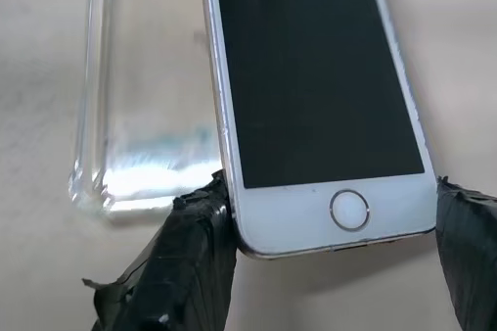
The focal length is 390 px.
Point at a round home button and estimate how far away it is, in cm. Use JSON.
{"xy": [349, 212], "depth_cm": 9.6}
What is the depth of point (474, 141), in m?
0.115
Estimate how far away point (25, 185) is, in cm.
11.6
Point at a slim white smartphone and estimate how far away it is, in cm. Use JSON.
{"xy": [328, 165], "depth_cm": 9.9}
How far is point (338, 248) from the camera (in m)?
0.093
